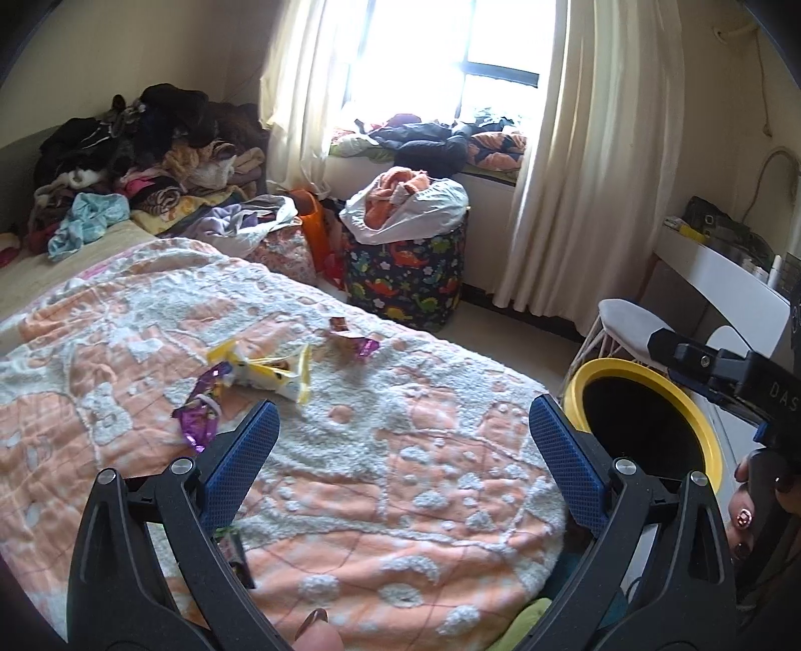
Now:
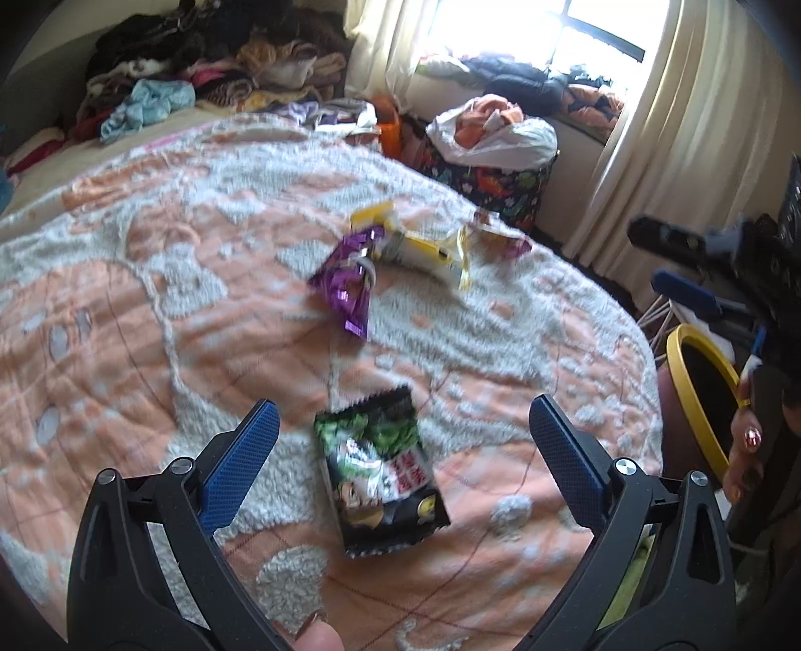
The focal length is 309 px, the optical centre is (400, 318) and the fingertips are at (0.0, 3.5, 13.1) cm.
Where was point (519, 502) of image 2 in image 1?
[324, 580]
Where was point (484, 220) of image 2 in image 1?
[341, 325]
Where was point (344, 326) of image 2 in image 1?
[196, 449]
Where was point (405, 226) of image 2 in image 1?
[254, 353]
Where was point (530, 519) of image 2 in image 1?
[342, 594]
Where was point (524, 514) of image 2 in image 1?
[331, 590]
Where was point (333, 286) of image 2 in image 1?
[184, 421]
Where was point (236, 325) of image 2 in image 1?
[135, 450]
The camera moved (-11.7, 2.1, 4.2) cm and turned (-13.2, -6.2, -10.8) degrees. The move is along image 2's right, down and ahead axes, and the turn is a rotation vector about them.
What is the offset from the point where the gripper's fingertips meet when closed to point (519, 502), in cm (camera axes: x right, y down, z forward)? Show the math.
In image 1: (324, 580)
Lens distortion: too large to triangulate
Depth ≈ 13.0 cm
Right of the camera ≈ 6.1 cm
Down from the camera ≈ 9.4 cm
From the fingertips = (right, down, depth) - fingertips = (6.1, 9.4, 13.0) - (0.0, 3.5, 13.1) = (6.1, 5.9, -0.1) cm
Is that point where the fingertips would close? no
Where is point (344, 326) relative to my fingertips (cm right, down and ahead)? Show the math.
In image 1: (196, 449)
Lens distortion: too large to triangulate
Depth ≈ 18.7 cm
Right of the camera = (x - centre x) × depth / focal length = (344 - 400) × 18.7 / 309 = -3.4 cm
Down from the camera = (y - centre y) × depth / focal length = (326 - 318) × 18.7 / 309 = 0.5 cm
From the fingertips = (right, down, depth) - fingertips = (-3.4, 0.5, 18.7) - (0.0, 3.5, 13.1) = (-3.4, -3.0, 5.6) cm
Is that point where the fingertips would close? no
